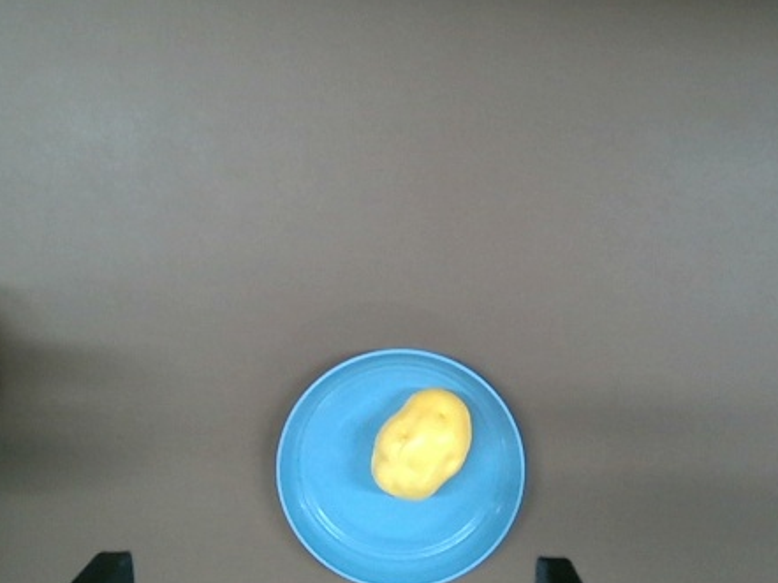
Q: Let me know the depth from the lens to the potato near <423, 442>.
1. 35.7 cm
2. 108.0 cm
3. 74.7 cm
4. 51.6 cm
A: 4
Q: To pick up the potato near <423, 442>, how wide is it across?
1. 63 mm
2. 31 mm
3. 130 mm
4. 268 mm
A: 1
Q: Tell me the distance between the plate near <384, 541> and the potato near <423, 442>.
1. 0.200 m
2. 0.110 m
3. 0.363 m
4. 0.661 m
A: 2
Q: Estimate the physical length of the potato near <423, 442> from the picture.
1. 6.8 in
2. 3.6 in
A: 2
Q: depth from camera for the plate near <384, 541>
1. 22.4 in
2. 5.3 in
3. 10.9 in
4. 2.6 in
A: 1
